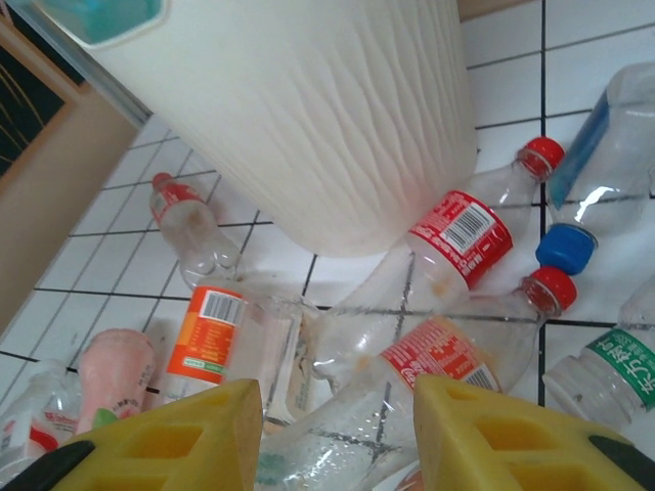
Which side of the orange-red label seen at (440, 362) are the jaws on in the picture, left or right?
[a] right
[b] left
-> b
For alignment with the gripper, which side of the frame should the red-labelled bottle seen at (461, 238) be shifted toward?
[a] right
[b] left
-> b
Is advancing the gripper 20 in too little to take its fingertips up to the red-labelled bottle seen at (461, 238)?
[a] No
[b] Yes
-> a
As the frame is displayed, does the orange-red label seen at (440, 362) sit down or up from the red-labelled bottle seen at (461, 238)?
[a] down
[b] up
-> a
